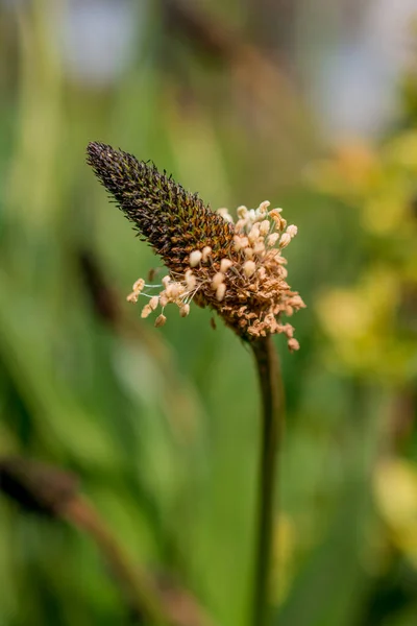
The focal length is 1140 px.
Q: How wide does the dried flower part seen at (204, 249) measure?
A: 17 millimetres
Q: What is the distance between the camera and the dried flower part seen at (204, 249)?
[A] 65 millimetres
[B] 116 millimetres
[C] 21 millimetres
[D] 37 millimetres
A: [B]
Q: What's your best estimate of how long the dried flower part seen at (204, 249) is?
[A] 63 millimetres
[B] 298 millimetres
[C] 29 millimetres
[D] 137 millimetres
A: [C]
